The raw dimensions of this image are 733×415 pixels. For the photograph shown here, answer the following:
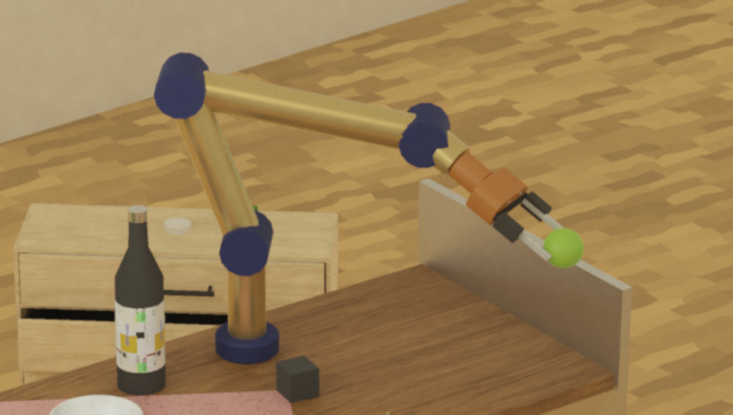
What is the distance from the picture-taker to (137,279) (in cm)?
474.4

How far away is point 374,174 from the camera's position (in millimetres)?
7656

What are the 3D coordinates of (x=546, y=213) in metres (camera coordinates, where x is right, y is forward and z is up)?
(0.285, 4.894, -0.010)

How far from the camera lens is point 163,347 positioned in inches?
189.64

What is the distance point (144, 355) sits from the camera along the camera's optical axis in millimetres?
4792

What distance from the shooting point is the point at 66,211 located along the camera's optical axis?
5987mm

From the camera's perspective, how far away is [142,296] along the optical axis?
475.0 centimetres

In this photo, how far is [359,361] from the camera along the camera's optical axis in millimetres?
4933

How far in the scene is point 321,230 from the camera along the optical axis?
5.915m

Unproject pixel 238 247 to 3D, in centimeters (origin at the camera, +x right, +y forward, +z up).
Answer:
(-20.1, 484.5, -6.3)

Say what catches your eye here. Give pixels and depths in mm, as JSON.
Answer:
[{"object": "block", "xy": [297, 379], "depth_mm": 4788}]

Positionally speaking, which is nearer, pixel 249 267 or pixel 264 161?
pixel 249 267

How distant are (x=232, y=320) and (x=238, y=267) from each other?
4.20 inches

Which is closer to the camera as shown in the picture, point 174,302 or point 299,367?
point 299,367

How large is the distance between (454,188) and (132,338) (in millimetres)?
2872

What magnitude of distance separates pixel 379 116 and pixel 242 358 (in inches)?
17.42

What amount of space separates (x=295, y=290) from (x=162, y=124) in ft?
7.180

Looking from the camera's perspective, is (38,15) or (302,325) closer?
(302,325)
